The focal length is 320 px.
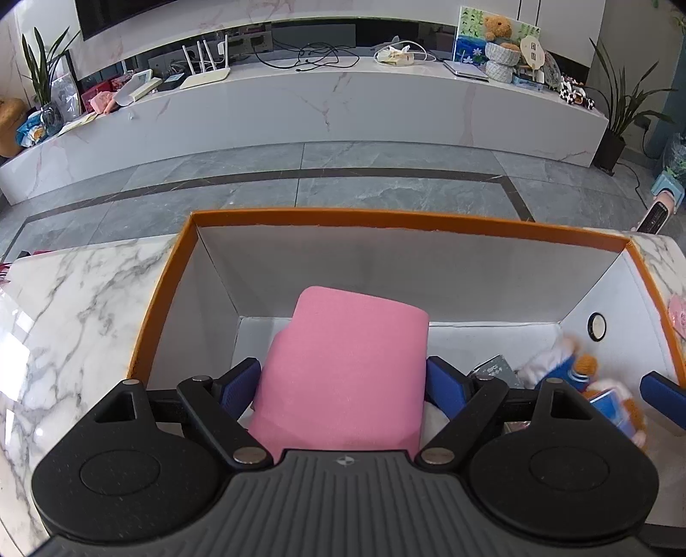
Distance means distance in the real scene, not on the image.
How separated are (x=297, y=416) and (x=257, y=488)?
0.06m

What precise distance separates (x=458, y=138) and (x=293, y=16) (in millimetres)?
855

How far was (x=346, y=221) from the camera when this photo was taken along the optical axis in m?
0.17

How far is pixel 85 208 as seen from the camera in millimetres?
1038

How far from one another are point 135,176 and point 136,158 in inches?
3.76

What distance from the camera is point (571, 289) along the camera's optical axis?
20.5cm

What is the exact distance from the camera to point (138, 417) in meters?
0.07

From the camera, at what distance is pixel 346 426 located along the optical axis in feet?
0.36

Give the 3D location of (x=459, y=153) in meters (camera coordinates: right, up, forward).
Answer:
(0.464, 0.537, 1.158)

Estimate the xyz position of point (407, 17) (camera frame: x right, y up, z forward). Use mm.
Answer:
(256, 1100, 947)

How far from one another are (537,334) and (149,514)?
290 mm

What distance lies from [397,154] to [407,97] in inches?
9.08

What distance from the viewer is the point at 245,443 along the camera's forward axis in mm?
64

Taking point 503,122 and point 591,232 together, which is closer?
point 591,232

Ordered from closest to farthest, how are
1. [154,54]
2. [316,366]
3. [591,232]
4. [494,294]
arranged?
[316,366]
[591,232]
[494,294]
[154,54]

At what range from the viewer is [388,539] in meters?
0.04

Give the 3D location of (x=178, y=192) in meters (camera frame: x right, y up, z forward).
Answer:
(-0.614, 0.346, 1.032)

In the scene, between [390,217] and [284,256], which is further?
[284,256]

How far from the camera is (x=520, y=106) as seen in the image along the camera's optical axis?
1007 mm

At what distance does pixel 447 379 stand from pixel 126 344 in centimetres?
26.9

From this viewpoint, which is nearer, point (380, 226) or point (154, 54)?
point (380, 226)

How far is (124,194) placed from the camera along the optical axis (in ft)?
3.47

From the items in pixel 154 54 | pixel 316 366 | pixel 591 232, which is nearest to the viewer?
pixel 316 366
